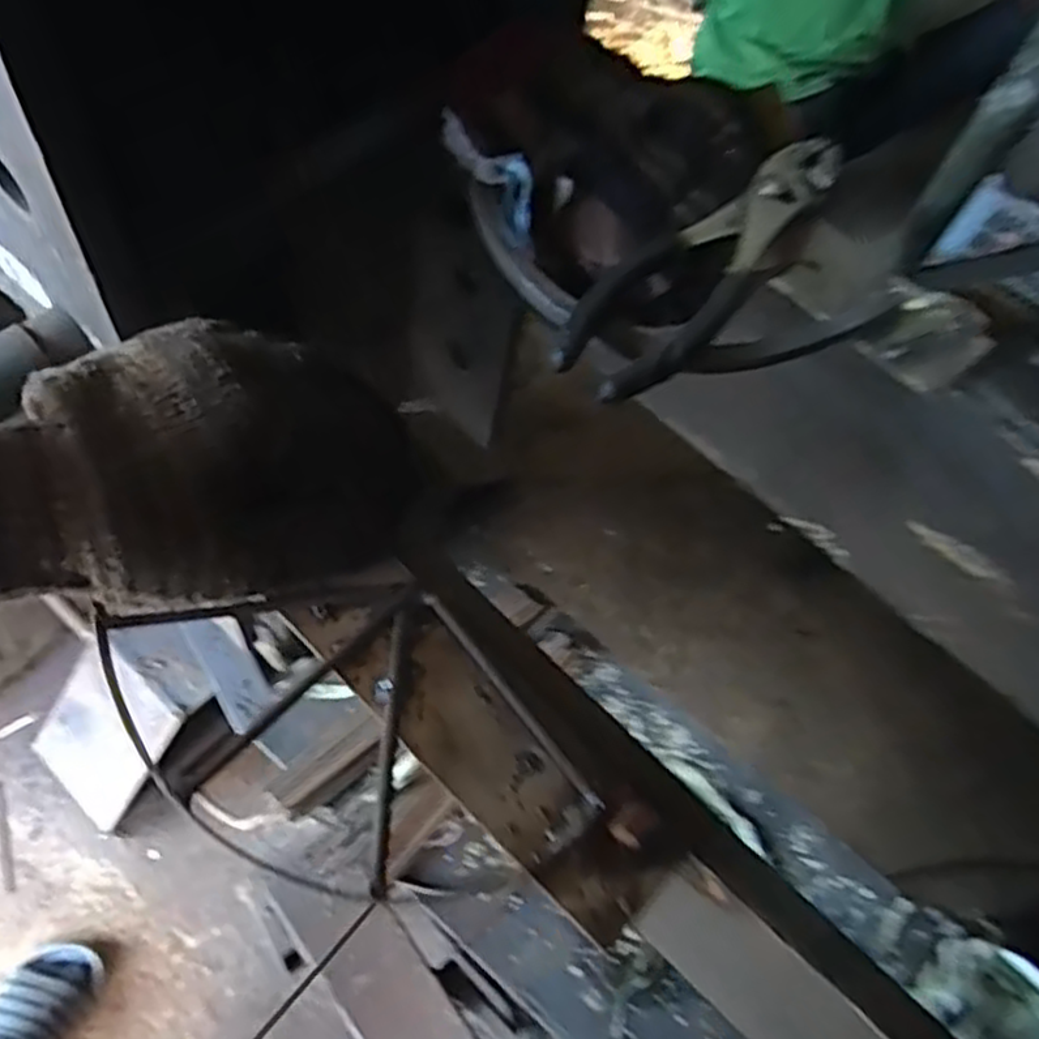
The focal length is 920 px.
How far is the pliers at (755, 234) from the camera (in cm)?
42.4
